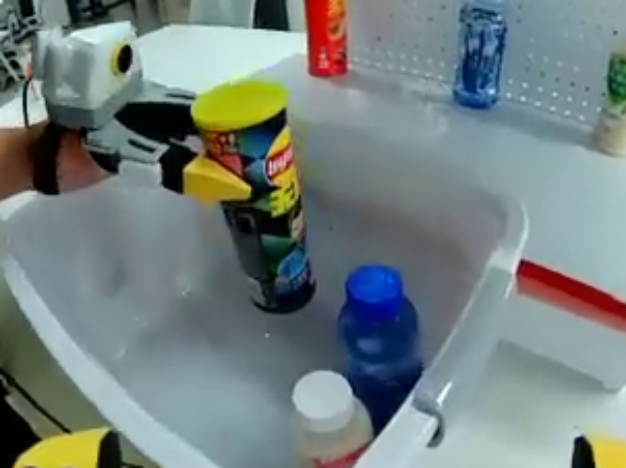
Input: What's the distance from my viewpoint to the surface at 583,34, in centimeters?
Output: 48.2
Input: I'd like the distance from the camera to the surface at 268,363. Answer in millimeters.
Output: 489
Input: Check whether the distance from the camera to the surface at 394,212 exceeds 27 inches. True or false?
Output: False
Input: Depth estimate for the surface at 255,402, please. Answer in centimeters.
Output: 45.2
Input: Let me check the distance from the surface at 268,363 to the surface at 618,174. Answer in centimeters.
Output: 48.4
